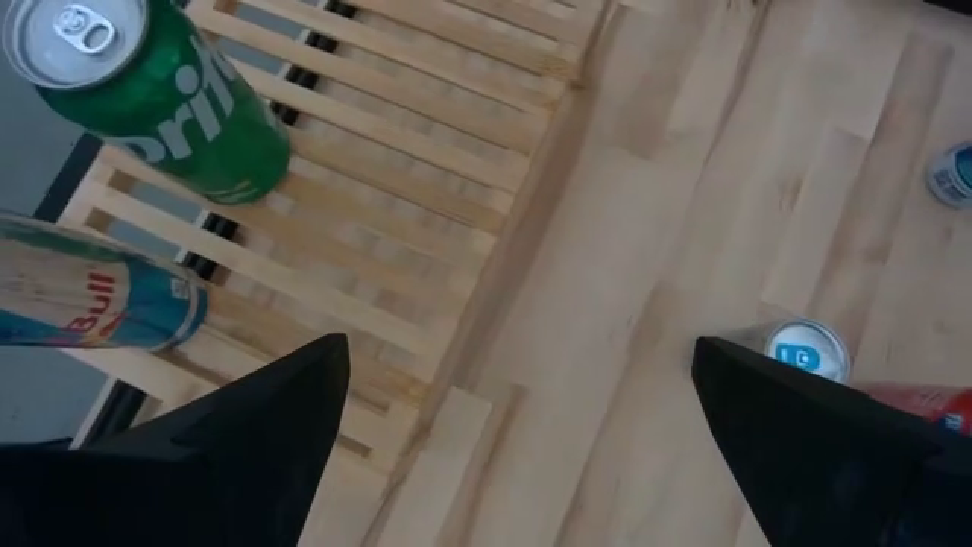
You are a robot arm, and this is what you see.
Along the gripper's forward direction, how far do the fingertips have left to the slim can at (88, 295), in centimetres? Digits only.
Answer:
9.1
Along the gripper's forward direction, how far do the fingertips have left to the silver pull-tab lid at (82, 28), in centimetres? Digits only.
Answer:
10.5
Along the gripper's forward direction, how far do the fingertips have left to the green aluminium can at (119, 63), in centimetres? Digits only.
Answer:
9.9
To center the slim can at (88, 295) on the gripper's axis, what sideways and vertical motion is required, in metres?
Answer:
0.177 left / 0.020 down
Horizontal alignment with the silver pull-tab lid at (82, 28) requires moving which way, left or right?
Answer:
left
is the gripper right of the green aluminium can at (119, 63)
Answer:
Yes.
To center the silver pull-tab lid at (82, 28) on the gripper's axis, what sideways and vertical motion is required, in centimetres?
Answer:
16.2 left / 8.1 up
